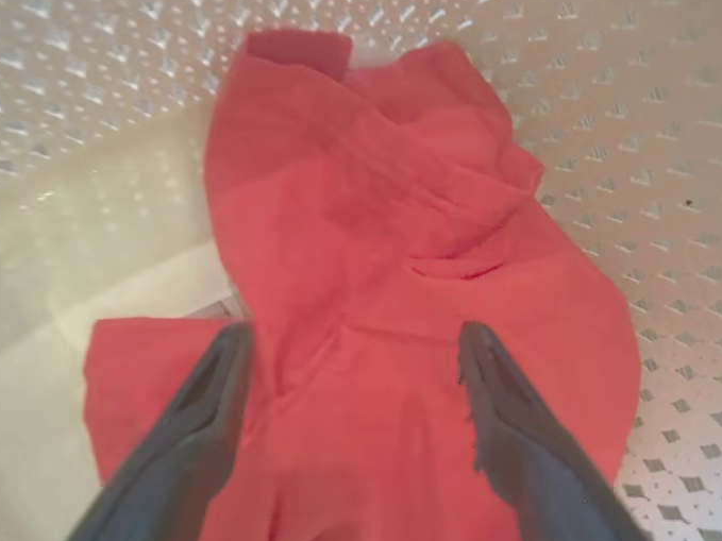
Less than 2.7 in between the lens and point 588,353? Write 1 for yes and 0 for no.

0

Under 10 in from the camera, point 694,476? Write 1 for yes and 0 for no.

1

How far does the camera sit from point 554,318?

6.5 in

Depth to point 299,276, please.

6.2 in

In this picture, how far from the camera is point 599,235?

7.3 in

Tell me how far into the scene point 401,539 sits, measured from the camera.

5.8 in

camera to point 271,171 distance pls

6.3 in

